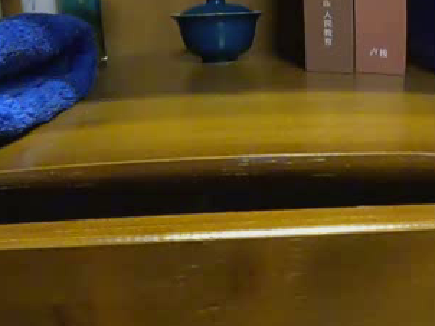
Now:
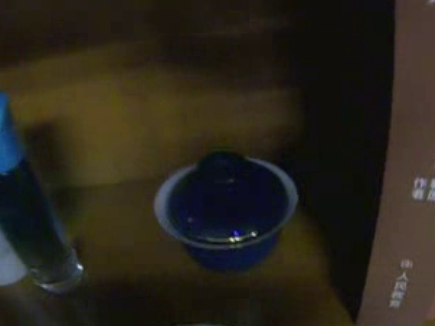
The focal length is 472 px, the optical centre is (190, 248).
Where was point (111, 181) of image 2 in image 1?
[132, 51]
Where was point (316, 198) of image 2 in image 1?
[278, 52]
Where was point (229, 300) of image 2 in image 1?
[214, 69]
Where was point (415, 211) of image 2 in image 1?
out of view
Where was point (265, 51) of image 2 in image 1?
out of view
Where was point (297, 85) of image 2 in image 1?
out of view
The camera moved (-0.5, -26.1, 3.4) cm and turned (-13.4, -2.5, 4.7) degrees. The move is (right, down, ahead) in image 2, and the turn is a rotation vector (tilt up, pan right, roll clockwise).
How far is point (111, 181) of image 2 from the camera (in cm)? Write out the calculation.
Match in image 1: (132, 51)
Lens distortion: too large to triangulate
Depth ≈ 34.0 cm
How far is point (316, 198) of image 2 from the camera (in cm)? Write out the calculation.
Match in image 1: (278, 52)
Lens distortion: too large to triangulate
Depth ≈ 29.7 cm
